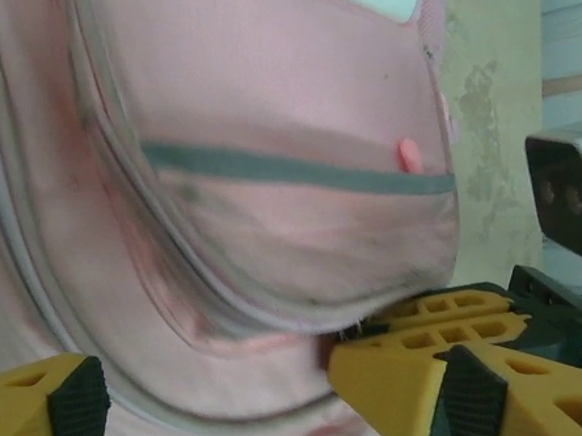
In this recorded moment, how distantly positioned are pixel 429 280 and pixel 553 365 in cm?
14.8

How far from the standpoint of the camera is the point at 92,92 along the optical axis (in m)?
0.134

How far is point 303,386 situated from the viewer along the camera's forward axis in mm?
191

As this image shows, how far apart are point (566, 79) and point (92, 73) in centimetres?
77.2

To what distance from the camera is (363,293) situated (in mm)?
192

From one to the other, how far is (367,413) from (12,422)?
5.02 inches

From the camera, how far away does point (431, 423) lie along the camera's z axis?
0.160 m

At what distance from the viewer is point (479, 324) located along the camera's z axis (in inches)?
7.00

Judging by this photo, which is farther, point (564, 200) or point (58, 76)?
point (564, 200)

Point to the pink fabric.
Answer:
[244, 138]

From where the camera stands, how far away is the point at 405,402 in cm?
16.3

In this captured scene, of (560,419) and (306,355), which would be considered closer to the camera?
(560,419)

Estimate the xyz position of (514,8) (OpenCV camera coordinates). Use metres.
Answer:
(0.279, -0.262, 0.632)

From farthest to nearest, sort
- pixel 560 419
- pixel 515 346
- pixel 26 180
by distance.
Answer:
pixel 515 346, pixel 26 180, pixel 560 419

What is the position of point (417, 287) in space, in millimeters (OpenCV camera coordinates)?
(53, 29, 220)

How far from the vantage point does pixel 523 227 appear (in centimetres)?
63.0

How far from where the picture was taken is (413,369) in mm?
160

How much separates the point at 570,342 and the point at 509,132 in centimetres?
49.7
